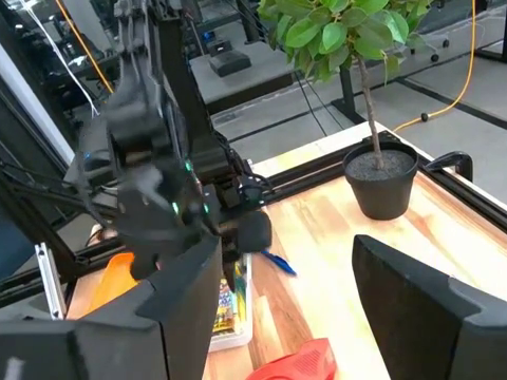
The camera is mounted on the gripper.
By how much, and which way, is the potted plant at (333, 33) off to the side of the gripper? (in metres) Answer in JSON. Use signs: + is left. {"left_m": -0.069}
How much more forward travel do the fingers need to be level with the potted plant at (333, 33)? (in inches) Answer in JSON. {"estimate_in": 12.3}
